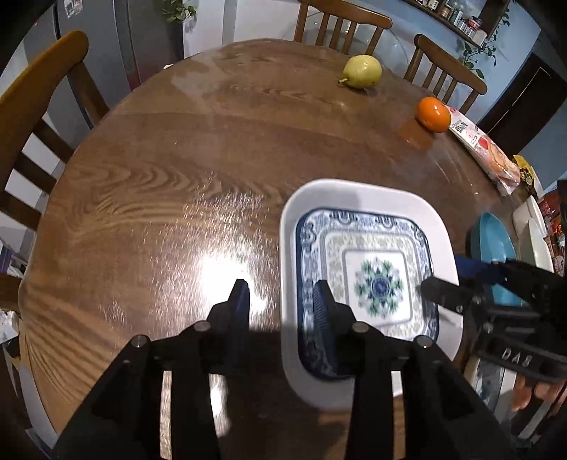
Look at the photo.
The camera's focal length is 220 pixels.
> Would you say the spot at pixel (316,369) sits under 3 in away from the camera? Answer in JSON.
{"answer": false}
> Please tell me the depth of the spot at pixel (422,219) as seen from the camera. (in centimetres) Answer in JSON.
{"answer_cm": 16.3}
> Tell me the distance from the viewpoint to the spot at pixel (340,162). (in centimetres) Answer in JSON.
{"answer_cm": 19.0}
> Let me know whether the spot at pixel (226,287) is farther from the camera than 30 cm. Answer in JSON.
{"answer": false}
